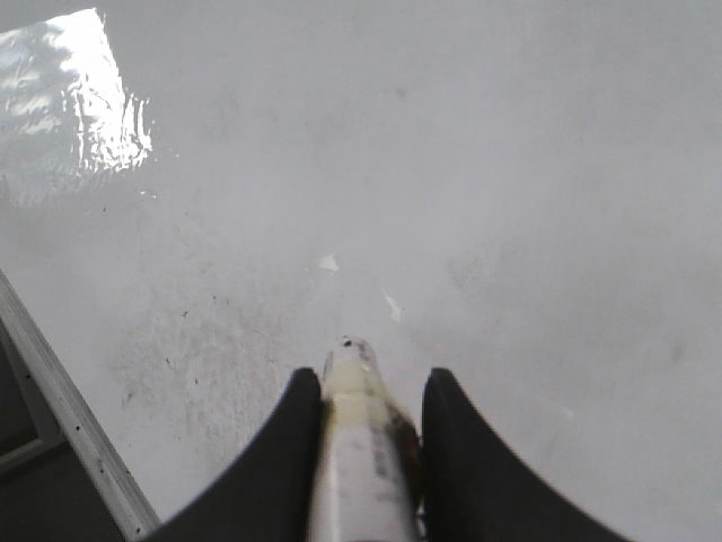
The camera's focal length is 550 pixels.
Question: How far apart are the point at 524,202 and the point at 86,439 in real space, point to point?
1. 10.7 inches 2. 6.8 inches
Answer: 1. 10.7 inches

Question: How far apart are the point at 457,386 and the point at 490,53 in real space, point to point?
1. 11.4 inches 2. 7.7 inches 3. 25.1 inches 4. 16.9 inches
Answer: 2. 7.7 inches

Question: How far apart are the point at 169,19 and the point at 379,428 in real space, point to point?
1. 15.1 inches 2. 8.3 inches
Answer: 1. 15.1 inches

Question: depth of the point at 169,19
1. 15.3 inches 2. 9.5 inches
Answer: 1. 15.3 inches

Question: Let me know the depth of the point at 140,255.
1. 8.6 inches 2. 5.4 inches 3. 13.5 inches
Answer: 3. 13.5 inches

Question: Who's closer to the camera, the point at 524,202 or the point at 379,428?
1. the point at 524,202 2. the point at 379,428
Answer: 2. the point at 379,428

